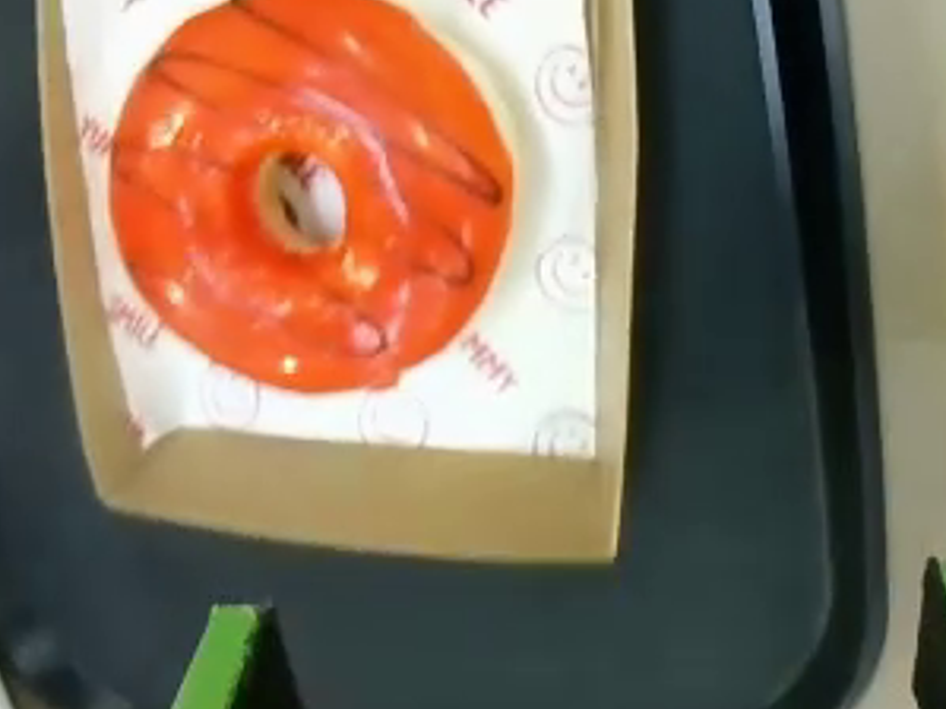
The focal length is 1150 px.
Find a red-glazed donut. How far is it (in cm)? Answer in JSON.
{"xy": [327, 77], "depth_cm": 23.1}
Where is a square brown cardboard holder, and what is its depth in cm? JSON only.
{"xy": [374, 498], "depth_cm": 26.9}
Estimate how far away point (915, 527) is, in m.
0.264
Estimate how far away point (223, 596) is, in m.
0.317
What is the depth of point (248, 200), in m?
0.244
